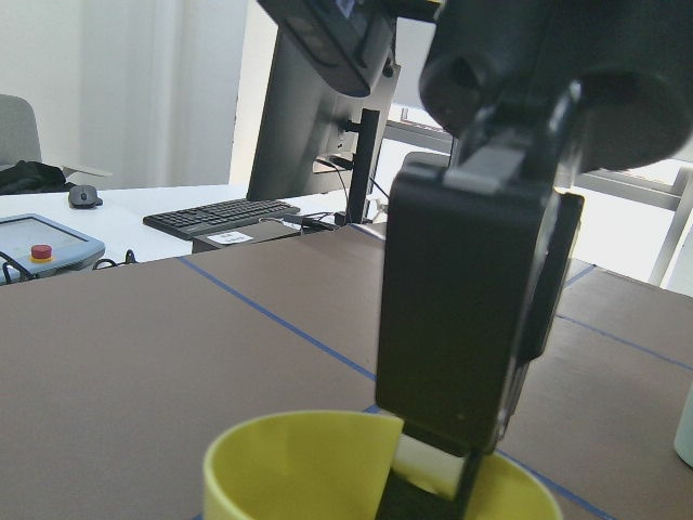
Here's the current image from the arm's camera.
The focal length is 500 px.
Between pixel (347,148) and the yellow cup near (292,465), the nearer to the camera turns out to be the yellow cup near (292,465).
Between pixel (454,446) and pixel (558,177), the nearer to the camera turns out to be pixel (558,177).
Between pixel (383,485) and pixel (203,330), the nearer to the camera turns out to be pixel (383,485).
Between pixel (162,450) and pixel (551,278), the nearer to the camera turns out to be pixel (551,278).
